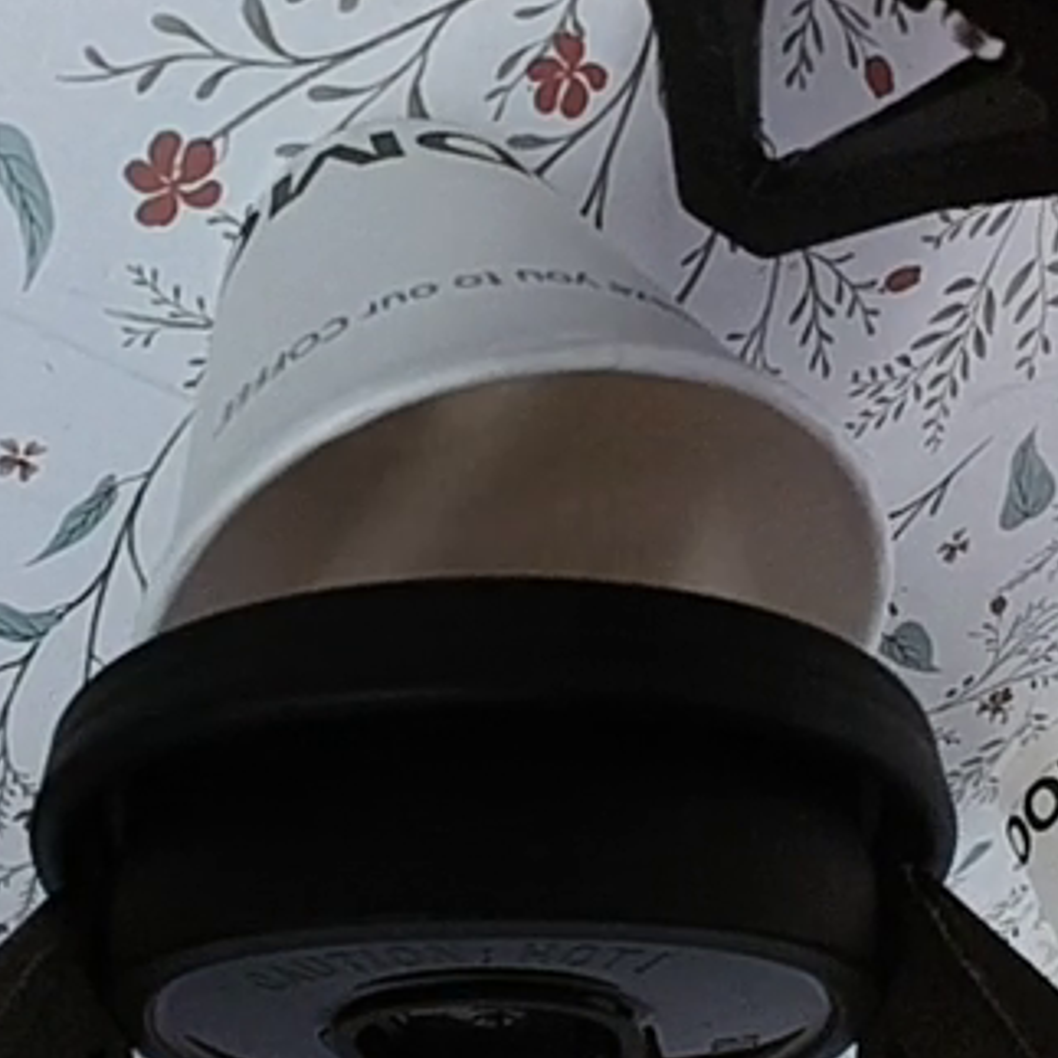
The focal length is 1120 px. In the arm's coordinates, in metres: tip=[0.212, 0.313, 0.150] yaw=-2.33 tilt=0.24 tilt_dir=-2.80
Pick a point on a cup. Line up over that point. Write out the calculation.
Cup: pixel (450, 391)
Spot straight below the gripper: (494, 947)
Error right in the picture: about 0.006 m, after correcting for the viewing angle (in raw pixels, the point is left of the landing spot)
Error up in the picture: about 0.035 m
Picture right, in the arm's axes = (cos(yaw), sin(yaw)) = (cos(-2.33), sin(-2.33)) = (-0.688, -0.725)
Picture up, in the arm's axes = (-sin(yaw), cos(yaw)) = (0.725, -0.688)
Move = error right * picture right + error up * picture up = 0.006 * (-0.688, -0.725) + 0.035 * (0.725, -0.688) = (0.021, -0.028) m
Target = tip + move = (0.212, 0.313) + (0.021, -0.028) = (0.233, 0.285) m
Length of the move = sqrt(0.021^2 + (-0.028)^2) = 0.035 m
Lined up already (within 0.02 m)? 0.035 >= 0.02, so no
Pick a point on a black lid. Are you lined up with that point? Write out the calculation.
Black lid: pixel (456, 872)
Spot straight below the gripper: (494, 947)
Error right in the picture: about -0.004 m
Error up in the picture: about 0.028 m
Picture right, in the arm's axes = (cos(yaw), sin(yaw)) = (cos(-2.33), sin(-2.33)) = (-0.688, -0.725)
Picture up, in the arm's axes = (-sin(yaw), cos(yaw)) = (0.725, -0.688)
Move = error right * picture right + error up * picture up = -0.004 * (-0.688, -0.725) + 0.028 * (0.725, -0.688) = (0.023, -0.016) m
Target = tip + move = (0.212, 0.313) + (0.023, -0.016) = (0.235, 0.297) m
Length of the move = sqrt(0.023^2 + (-0.016)^2) = 0.028 m
Lined up (within 0.02 m)? 0.028 >= 0.02, so no
